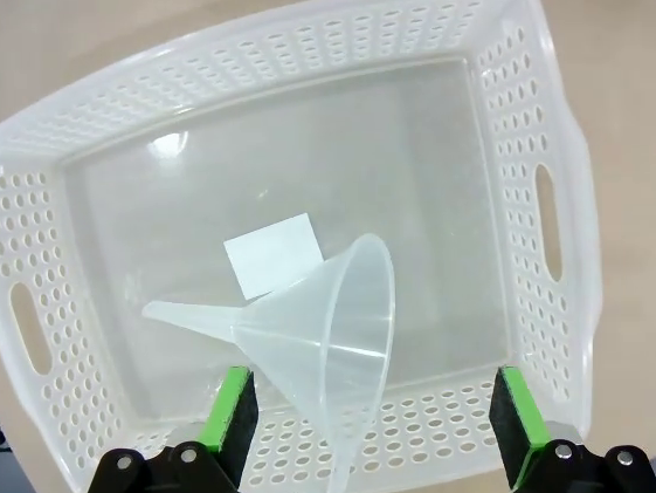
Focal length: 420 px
Does a 1.5cm opening suffice to grasp the white paper slip at [270, 255] across its width?
no
Guess the length of the white paper slip at [270, 255].
5.1cm
